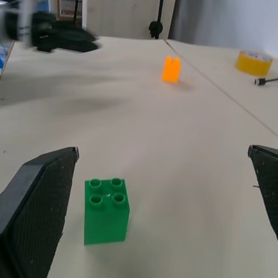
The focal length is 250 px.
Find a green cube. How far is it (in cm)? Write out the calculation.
Location: (105, 210)
Opposite edges: (107, 179), (107, 242)
Size in the image = 242 − 179 = 63 px
Actual size ≈ 4.7 cm
Distance from the camera = focal length × actual size / size in the image = 250 × 4.7 / 63 = 18.7 cm
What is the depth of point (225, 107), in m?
0.426
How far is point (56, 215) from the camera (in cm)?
7.9
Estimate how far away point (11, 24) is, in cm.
33.9
